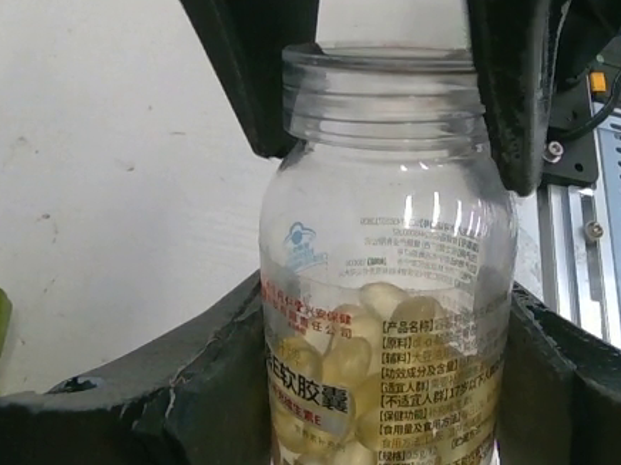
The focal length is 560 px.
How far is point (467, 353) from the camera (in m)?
0.099
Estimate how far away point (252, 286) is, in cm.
12.4
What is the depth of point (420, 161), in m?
0.091
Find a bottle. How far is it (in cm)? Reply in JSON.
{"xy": [388, 223], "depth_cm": 9.1}
